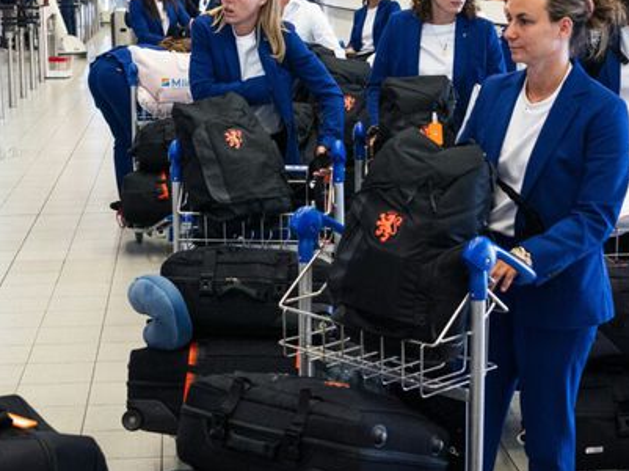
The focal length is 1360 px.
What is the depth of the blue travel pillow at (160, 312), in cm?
482.8
